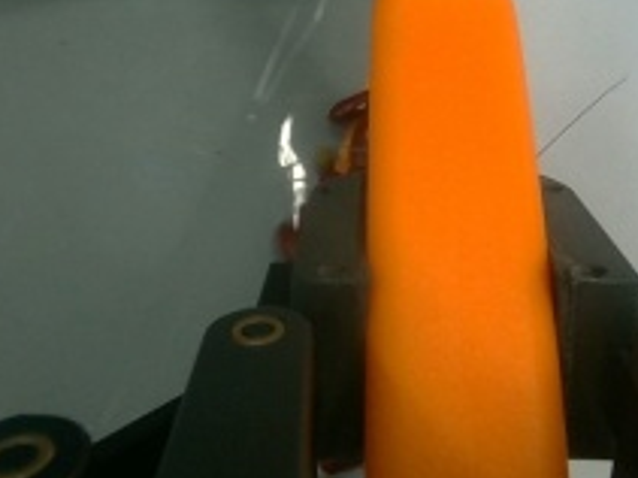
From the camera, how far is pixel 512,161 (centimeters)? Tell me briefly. About 8.7 centimetres.
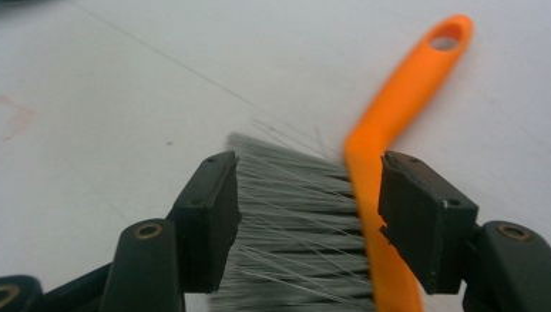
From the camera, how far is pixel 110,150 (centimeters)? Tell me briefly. About 18.1 centimetres.
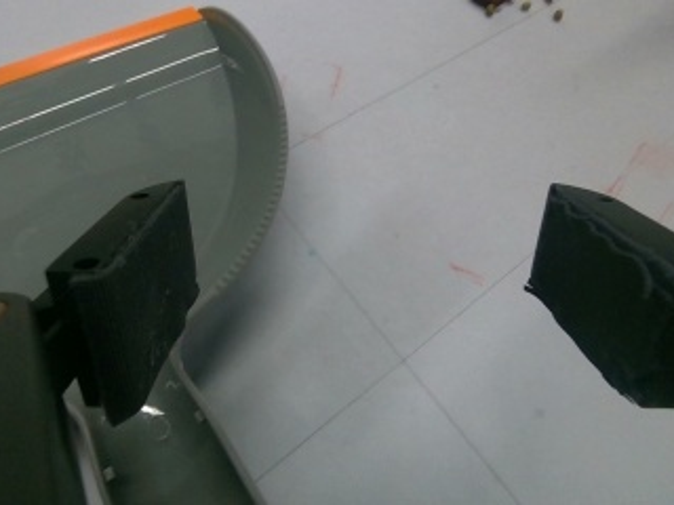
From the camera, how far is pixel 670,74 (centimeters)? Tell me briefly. About 22.1 centimetres.
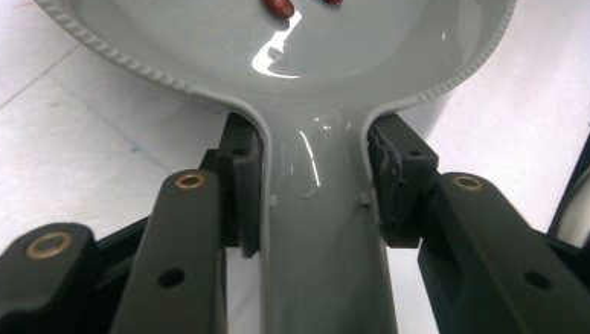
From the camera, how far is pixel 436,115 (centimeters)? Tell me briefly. About 14.8 centimetres.
